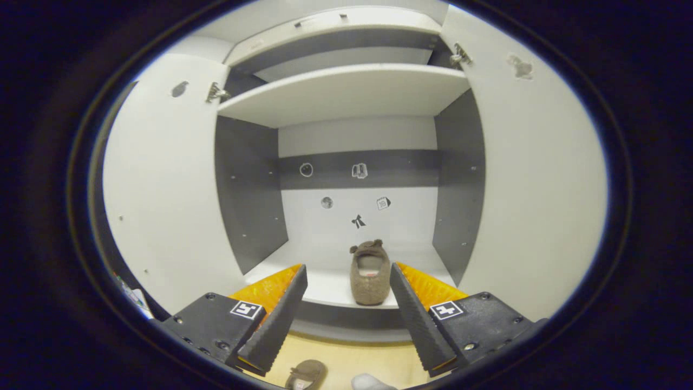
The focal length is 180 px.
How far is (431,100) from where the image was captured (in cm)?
27.8

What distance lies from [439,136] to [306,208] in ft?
1.57

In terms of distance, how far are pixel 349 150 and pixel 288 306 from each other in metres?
0.48

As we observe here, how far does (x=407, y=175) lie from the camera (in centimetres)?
48.1

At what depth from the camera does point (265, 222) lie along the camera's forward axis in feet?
1.50

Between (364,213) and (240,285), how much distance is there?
41.6 centimetres

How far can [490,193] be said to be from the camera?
191mm

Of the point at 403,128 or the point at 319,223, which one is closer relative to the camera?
the point at 403,128

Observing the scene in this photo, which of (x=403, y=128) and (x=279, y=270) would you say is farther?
(x=403, y=128)

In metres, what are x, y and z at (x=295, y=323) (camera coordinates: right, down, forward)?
(-0.148, 0.407, 0.360)

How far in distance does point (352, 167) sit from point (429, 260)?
37.5 cm

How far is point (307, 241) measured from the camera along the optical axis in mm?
579

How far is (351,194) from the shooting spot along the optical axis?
52.3 centimetres

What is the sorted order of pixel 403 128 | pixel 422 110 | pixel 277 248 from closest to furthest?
pixel 422 110 → pixel 403 128 → pixel 277 248

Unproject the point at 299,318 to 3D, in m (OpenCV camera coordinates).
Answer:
(-0.141, 0.401, 0.383)

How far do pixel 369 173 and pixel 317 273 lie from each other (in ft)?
1.13

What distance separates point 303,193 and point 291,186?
5.2 cm

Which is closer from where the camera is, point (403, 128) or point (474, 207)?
point (474, 207)

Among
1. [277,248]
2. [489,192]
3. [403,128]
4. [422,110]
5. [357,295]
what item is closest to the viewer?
[489,192]

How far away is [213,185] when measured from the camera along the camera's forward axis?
0.865 feet

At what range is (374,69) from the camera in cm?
18.0

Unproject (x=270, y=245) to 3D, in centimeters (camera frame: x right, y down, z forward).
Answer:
(-23.3, 15.9, 47.2)

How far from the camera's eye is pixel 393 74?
0.619ft
